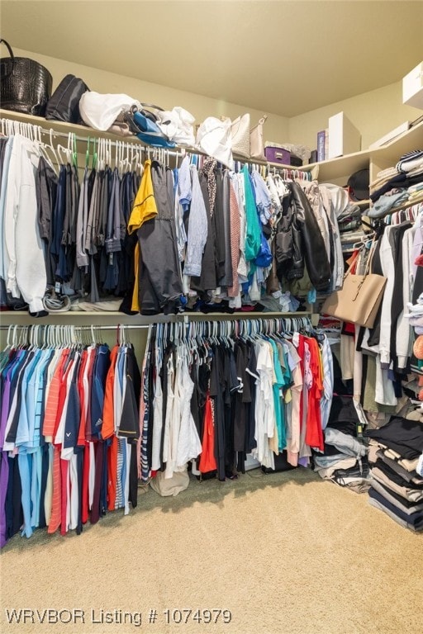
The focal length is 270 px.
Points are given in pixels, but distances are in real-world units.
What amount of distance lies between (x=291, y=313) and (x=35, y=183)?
1.93m

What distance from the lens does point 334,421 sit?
2080mm

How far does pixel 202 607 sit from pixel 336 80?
137 inches

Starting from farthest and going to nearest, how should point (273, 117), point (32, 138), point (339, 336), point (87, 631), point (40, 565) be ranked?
1. point (273, 117)
2. point (339, 336)
3. point (32, 138)
4. point (40, 565)
5. point (87, 631)

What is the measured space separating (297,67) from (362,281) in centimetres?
173

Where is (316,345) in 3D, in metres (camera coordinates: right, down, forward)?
(0.77, 0.21, 1.99)

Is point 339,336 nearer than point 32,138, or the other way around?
point 32,138

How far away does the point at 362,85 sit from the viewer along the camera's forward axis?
2285 millimetres

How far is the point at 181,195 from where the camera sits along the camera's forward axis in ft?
4.94

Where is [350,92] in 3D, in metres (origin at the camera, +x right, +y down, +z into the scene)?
(1.21, -1.95, 2.38)

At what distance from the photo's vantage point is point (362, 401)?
1913mm

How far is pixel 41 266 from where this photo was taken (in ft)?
4.55

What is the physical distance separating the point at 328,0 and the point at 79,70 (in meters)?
1.74

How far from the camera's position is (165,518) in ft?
5.38

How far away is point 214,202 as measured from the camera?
1.61 metres

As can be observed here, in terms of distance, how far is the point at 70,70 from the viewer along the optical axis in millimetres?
2033

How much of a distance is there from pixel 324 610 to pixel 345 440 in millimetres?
1046

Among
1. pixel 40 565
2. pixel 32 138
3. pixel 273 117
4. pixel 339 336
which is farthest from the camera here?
pixel 273 117

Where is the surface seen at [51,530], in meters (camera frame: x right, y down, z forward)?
(-0.86, 1.14, 1.46)

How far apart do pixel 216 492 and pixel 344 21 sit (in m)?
3.18

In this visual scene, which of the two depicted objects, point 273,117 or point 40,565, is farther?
point 273,117

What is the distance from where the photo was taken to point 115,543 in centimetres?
146

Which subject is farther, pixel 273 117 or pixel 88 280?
pixel 273 117
